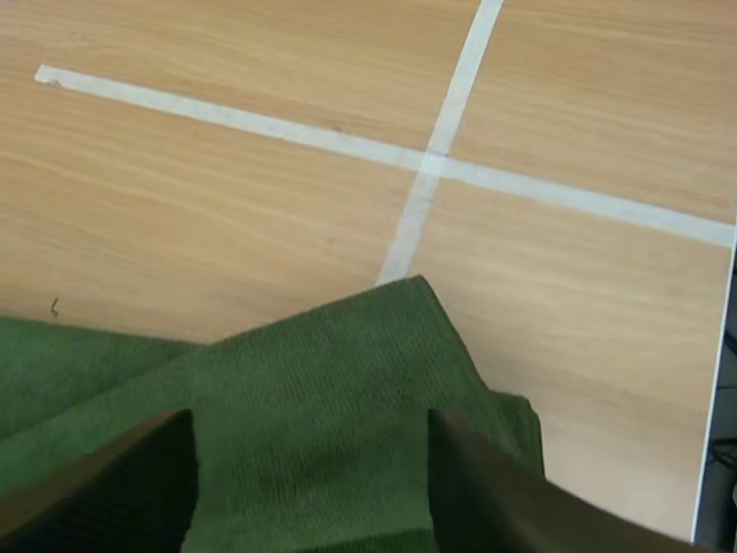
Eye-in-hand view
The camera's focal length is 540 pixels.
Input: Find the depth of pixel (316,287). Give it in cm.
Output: ~25.5cm
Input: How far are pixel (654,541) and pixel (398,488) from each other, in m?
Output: ~0.140m
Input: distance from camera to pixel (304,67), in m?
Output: ~0.305m
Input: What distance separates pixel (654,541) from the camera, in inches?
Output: ~2.3in
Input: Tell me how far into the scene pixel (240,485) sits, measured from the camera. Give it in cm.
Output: ~20.1cm
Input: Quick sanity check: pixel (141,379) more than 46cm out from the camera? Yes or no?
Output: no
